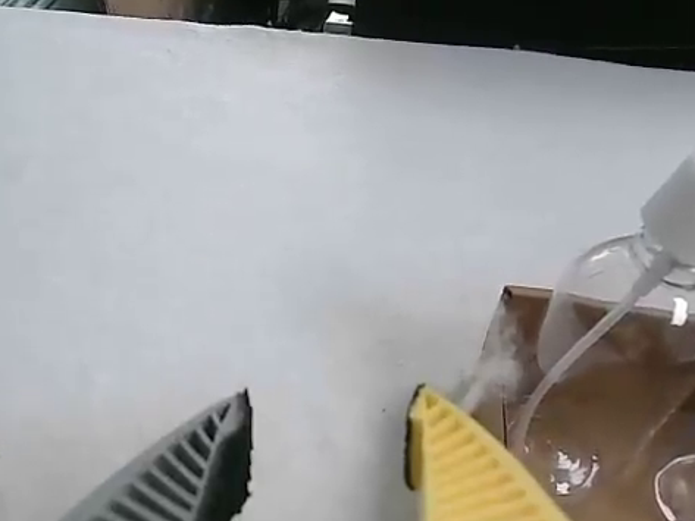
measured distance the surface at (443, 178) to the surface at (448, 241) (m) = 0.050
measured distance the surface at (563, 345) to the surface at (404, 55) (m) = 0.318
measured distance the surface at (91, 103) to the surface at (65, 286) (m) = 0.151
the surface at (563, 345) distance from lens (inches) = 7.6
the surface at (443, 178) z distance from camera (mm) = 374
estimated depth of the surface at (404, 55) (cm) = 46.3
